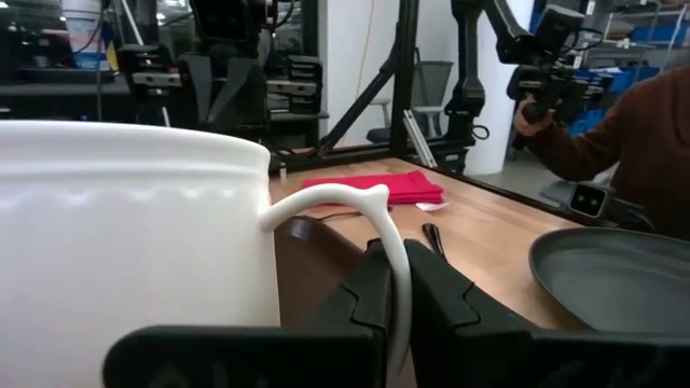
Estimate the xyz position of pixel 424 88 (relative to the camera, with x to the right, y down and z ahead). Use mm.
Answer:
(626, -896, 2872)

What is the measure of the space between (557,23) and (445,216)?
454 millimetres

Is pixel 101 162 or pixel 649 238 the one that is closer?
pixel 101 162

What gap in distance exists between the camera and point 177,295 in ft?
0.250

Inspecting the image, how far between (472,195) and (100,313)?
0.627 metres

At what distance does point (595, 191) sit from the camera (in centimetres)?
51.7

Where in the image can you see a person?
(636, 129)

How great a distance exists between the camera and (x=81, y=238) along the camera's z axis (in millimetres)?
68

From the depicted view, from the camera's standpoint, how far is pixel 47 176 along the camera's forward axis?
0.066 metres

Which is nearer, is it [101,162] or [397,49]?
[101,162]

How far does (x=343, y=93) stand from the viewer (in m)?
3.470

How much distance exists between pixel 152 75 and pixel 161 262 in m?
0.324

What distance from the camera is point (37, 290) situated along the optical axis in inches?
2.57

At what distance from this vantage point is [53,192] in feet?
0.217

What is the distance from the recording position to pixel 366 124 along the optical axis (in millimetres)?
3329

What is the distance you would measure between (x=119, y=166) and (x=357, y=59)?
11.734 ft

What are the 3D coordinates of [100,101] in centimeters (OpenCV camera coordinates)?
(-55.8, -21.6, 78.0)

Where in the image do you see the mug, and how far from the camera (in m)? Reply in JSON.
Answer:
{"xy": [129, 237], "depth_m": 0.071}

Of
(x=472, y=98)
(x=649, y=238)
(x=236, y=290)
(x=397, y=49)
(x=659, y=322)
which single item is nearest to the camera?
(x=236, y=290)
